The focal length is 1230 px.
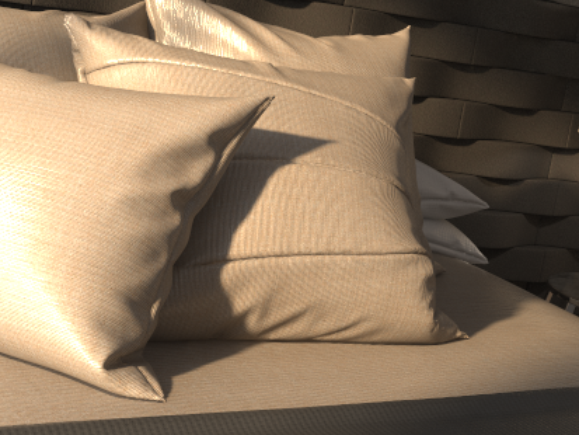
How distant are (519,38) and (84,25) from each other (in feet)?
5.48

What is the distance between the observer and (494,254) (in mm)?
3477

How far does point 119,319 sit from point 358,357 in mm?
441

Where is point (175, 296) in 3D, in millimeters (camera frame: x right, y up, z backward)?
(-158, -110, -1741)

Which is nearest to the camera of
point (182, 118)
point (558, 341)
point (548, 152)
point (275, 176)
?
point (182, 118)

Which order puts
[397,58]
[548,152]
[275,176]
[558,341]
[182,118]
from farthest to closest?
[548,152] → [397,58] → [558,341] → [275,176] → [182,118]

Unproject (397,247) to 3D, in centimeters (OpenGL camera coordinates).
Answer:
(17, -5, -189)

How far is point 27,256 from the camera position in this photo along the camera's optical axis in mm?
1562

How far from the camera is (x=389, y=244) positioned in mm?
1878

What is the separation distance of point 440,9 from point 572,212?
0.81 m

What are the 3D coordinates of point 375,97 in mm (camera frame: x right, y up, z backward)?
(144, 202, -2061)

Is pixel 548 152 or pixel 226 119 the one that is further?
pixel 548 152

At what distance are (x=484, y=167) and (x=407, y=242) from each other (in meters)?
1.49

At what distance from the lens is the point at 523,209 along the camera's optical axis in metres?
3.47

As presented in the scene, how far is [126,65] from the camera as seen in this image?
1.92 meters

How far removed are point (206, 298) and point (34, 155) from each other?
0.32 metres

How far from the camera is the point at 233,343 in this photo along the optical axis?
6.03 feet

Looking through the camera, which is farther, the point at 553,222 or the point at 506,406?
the point at 553,222

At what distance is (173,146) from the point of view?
1.65m

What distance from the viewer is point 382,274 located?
187cm

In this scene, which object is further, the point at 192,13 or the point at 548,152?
the point at 548,152

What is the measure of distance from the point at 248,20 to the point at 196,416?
102 centimetres

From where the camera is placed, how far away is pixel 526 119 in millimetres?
3406
